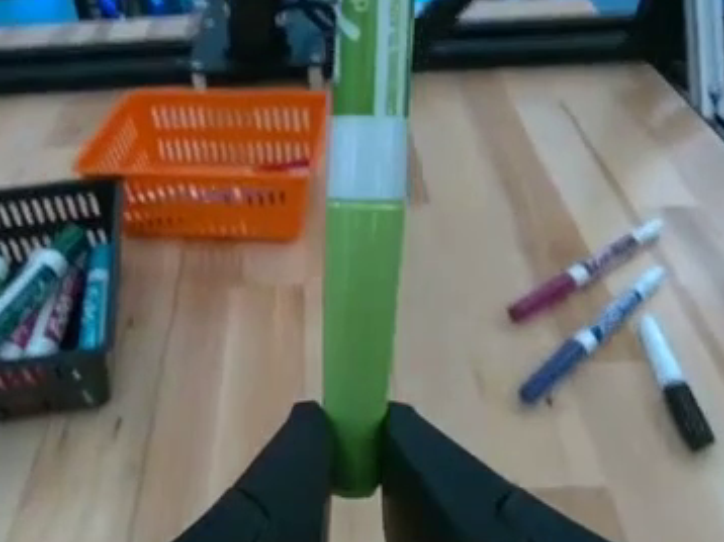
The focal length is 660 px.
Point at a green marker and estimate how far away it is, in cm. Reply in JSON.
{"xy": [367, 217], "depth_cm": 8.8}
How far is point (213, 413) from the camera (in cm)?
33.0
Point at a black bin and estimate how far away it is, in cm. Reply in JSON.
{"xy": [9, 300], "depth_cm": 34.7}
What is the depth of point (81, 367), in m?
0.305
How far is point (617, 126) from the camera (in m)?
0.516
